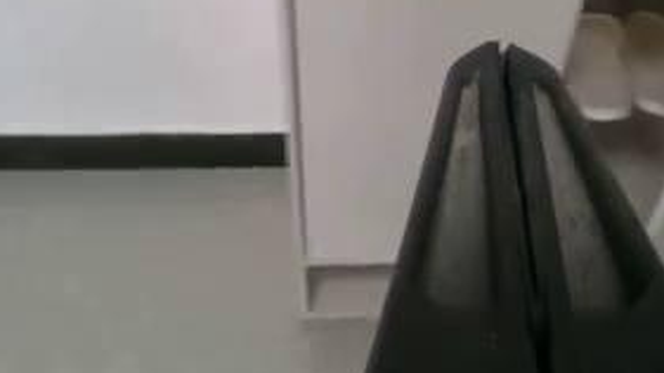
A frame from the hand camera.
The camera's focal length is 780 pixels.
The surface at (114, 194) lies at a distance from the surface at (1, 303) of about 150 mm.
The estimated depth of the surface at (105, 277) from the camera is 842 mm.
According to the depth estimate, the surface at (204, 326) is 807 mm from the camera.
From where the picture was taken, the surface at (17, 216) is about 868 mm away.
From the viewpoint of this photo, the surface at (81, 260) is 852 mm away.
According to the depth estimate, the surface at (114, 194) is 886 mm from the camera.
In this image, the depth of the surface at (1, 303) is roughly 827 mm.
